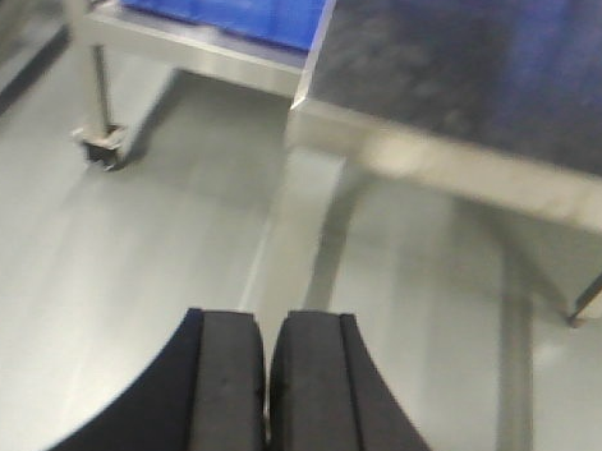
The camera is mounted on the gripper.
Give me the depth of the spot at pixel (210, 443). A rough figure will do. Don't use digits.
eighty-three millimetres
Say the depth of the spot at pixel (373, 313). A rough figure will do. Don't use digits.
one thousand one hundred twenty-three millimetres
How far away from the viewer does the spot at pixel (575, 357) sit? A rough figure will do. Don't use digits.
one thousand one hundred forty millimetres
how far away is the spot at pixel (449, 44) from the camera in this shot
A rough figure will do. Don't use digits.
five hundred twenty-three millimetres
